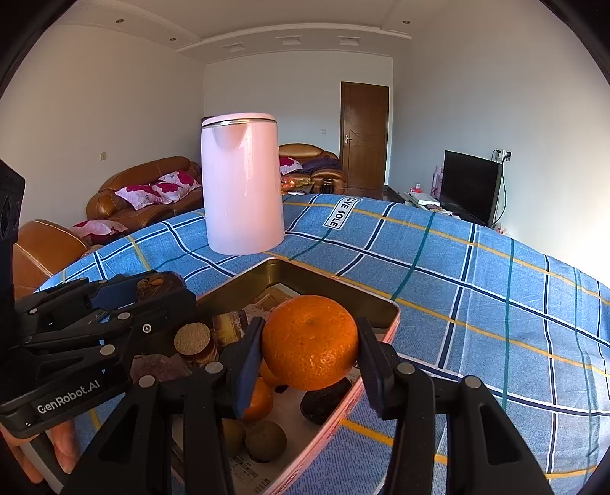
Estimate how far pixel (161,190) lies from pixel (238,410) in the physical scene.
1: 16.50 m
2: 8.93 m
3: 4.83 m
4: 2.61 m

4

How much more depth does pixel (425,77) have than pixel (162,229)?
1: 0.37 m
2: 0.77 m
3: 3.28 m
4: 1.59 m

4

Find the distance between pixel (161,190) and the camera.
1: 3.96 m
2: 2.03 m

2

